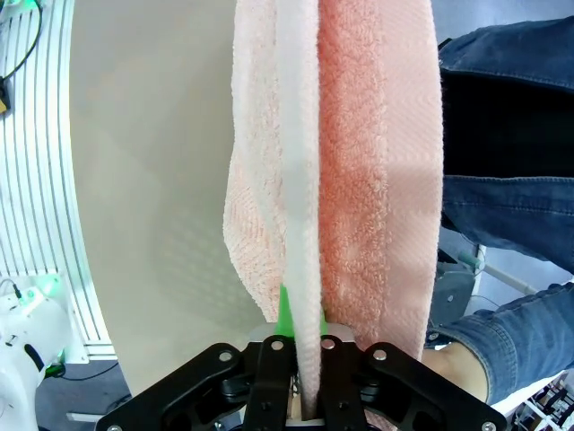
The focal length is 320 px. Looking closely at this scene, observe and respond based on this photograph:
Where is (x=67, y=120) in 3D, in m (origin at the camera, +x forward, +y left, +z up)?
(0.521, 0.442, 0.202)

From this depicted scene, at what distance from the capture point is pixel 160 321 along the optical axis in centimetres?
52.1

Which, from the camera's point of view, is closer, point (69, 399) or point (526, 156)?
point (526, 156)

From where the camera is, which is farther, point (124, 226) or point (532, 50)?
point (124, 226)

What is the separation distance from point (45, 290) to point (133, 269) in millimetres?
309

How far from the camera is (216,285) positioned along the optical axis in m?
0.530

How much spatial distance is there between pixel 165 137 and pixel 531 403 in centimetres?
371.7

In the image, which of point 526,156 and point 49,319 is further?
point 49,319

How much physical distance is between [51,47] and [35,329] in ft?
1.894

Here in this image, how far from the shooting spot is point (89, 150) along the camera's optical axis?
42.7 cm

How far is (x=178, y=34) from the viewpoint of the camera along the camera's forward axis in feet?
1.369

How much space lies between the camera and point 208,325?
54.4 centimetres

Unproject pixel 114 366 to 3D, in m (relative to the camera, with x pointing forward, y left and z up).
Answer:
(1.467, 0.950, -0.791)

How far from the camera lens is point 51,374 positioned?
576 mm

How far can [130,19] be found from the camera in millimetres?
391

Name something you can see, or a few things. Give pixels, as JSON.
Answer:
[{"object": "towel", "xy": [359, 161]}]

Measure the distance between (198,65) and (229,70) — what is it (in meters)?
0.047

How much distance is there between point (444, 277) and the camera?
127.2 cm
